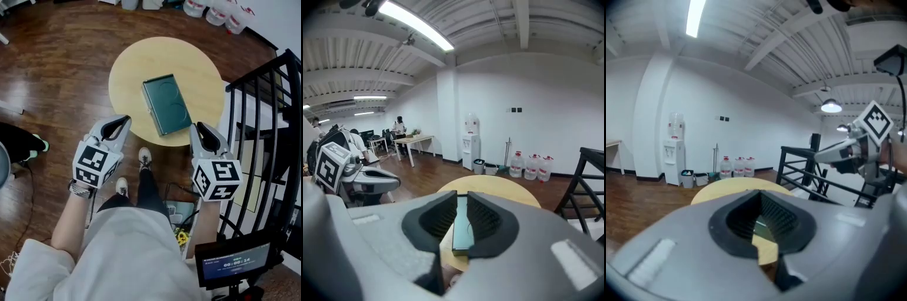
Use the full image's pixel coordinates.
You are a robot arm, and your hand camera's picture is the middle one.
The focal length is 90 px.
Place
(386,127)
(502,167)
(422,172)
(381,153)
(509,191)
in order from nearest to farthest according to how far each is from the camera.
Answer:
(509,191) < (502,167) < (422,172) < (381,153) < (386,127)

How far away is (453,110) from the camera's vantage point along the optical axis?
1.83m

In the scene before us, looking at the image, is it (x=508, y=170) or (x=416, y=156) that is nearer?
(x=508, y=170)

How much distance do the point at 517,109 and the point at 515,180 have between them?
1.28 metres

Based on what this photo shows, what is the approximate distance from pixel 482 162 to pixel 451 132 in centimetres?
94.8

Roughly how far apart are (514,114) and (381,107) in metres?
6.66

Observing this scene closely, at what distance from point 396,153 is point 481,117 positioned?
12.074 ft

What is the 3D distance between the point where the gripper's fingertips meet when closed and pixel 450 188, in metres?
0.41

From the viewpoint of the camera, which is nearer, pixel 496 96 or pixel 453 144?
pixel 496 96

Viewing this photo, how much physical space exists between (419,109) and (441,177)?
226.5 centimetres

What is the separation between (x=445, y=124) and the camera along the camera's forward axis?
204.8 cm

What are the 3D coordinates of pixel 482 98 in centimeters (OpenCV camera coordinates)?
(56.1, -103.0, 156.5)

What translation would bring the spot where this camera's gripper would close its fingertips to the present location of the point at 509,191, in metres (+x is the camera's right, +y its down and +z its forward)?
(0.280, 0.159, 0.277)

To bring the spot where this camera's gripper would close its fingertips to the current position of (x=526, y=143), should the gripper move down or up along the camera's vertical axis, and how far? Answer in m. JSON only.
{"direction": "up", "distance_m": 0.178}

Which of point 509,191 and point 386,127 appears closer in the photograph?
point 509,191

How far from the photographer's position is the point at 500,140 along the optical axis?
1.60 meters

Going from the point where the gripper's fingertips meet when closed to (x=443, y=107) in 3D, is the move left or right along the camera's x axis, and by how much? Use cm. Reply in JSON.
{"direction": "left", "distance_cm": 24.8}

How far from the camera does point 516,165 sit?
136.8cm

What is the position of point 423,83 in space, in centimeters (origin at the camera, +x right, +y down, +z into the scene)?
(-93.5, -203.6, 233.0)

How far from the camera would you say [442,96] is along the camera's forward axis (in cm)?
189.6

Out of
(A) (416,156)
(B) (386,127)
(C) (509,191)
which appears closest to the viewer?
(C) (509,191)

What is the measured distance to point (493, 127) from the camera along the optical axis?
160.8cm

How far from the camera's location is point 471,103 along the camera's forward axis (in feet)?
5.65

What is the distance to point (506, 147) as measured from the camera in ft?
5.09

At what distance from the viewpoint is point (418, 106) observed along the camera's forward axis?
268.7cm

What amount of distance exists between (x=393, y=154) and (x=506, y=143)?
4162mm

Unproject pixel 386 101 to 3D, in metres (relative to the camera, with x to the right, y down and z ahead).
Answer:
(-3.820, -2.799, 4.110)
